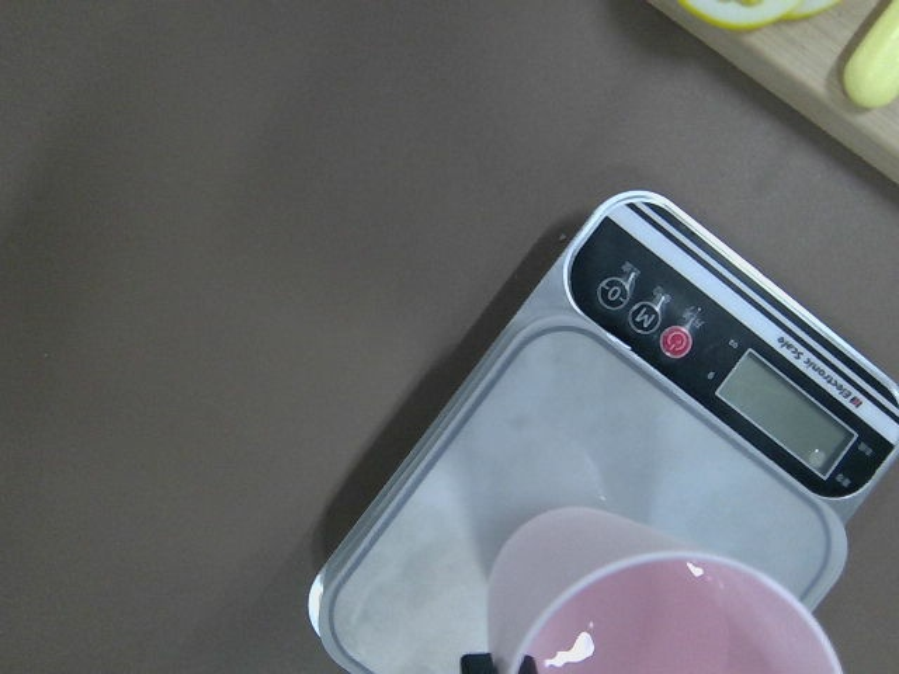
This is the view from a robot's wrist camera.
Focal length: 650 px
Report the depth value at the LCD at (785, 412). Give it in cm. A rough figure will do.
24 cm.
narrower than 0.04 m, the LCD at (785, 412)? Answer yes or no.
Yes.
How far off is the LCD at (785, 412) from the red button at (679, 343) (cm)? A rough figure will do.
5 cm.
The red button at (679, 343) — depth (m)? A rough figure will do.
0.24 m.
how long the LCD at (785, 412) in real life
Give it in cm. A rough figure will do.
5 cm.
